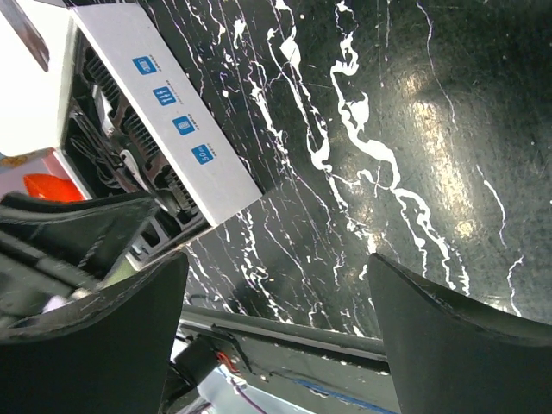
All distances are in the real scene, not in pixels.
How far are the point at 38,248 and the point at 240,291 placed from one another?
9.74 inches

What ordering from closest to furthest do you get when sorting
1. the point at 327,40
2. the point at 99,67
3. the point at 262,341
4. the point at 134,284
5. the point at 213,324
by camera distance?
the point at 134,284 < the point at 327,40 < the point at 99,67 < the point at 262,341 < the point at 213,324

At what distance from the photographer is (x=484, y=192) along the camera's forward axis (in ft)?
0.621

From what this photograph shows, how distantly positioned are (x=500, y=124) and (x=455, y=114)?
22mm

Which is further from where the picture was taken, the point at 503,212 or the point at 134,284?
the point at 503,212

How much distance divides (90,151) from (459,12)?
1.334 feet

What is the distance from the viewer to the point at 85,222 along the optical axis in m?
0.265

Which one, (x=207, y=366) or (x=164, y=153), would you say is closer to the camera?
(x=164, y=153)

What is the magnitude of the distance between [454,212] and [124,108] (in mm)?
281

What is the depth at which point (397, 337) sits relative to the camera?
0.110m

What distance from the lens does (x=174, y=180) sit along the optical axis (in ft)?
1.020

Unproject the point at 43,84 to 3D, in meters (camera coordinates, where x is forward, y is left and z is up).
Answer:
(0.366, 0.258, 0.139)

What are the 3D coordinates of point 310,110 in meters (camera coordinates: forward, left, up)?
(0.238, -0.022, 0.070)

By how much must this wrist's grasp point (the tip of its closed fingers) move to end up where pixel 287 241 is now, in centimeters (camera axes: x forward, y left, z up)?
(17.8, -1.0, -1.1)

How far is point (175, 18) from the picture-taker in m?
0.279

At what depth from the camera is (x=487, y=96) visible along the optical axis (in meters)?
0.166

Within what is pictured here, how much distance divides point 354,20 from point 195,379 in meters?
0.563

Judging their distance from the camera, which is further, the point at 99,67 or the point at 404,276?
the point at 99,67

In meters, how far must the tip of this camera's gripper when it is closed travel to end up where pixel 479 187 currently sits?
0.126

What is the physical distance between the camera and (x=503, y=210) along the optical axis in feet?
0.615

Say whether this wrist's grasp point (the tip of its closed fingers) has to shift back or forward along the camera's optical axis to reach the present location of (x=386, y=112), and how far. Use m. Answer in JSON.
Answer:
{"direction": "forward", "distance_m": 0.054}

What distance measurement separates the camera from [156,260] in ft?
1.324

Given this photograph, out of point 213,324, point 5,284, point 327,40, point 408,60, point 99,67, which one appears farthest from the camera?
point 213,324

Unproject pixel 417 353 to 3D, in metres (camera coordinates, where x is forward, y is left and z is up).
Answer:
(0.094, -0.039, -0.040)

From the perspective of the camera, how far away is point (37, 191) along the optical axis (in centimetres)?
56.0

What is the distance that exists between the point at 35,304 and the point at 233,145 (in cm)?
20.6

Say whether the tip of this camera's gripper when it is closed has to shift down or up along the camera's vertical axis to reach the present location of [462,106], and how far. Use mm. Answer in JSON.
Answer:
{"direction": "up", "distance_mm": 74}
